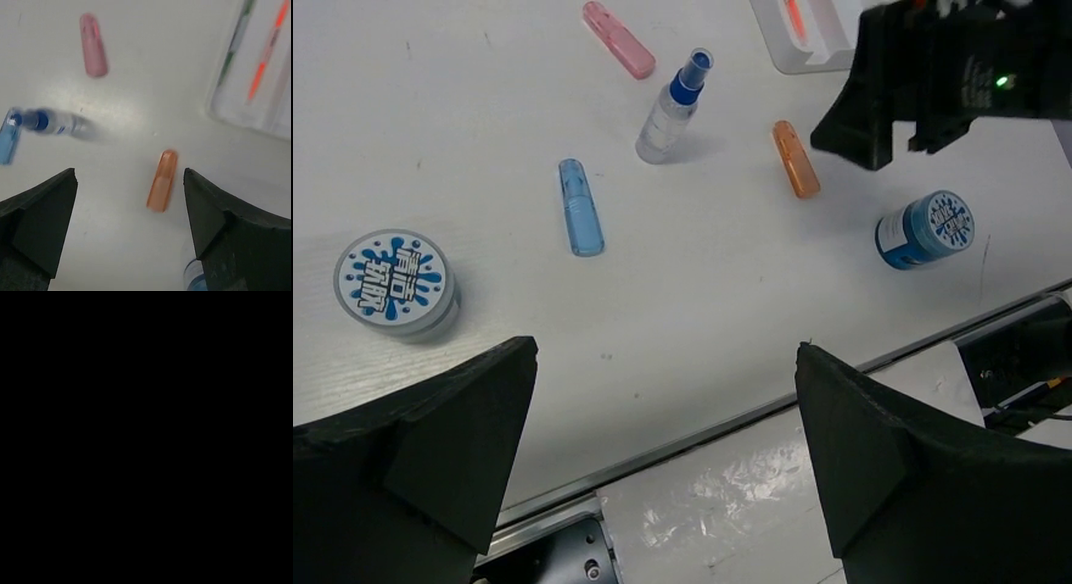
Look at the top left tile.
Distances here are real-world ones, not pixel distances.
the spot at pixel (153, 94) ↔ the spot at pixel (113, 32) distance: 104 mm
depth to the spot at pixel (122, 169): 337 mm
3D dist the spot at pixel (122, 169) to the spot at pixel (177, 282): 179 mm
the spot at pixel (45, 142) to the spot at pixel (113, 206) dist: 136 mm
